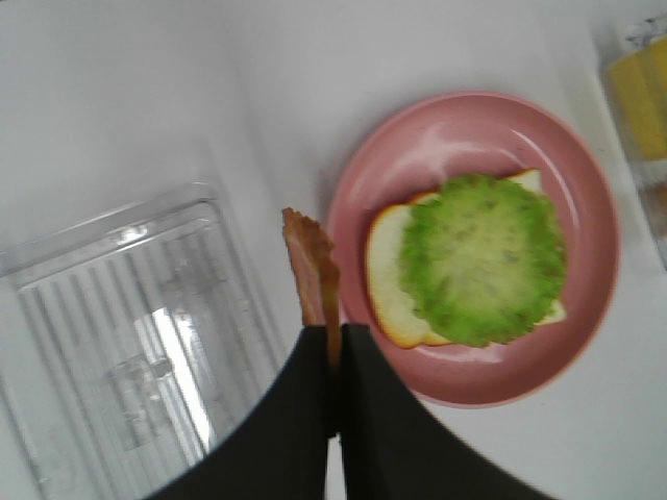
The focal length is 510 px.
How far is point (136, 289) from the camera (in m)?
0.322
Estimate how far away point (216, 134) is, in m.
0.336
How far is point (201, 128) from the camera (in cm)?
33.4
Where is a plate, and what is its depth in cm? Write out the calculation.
Location: (448, 135)
Endpoints: (375, 132), (578, 354)
Apparent size = sqrt((578 - 375)^2 + (354 - 132)^2) = 301 px
Actual size ≈ 20.2 cm
Distance from the camera = focal length * actual size / apparent size = 510 * 20.2 / 301 = 34.2 cm
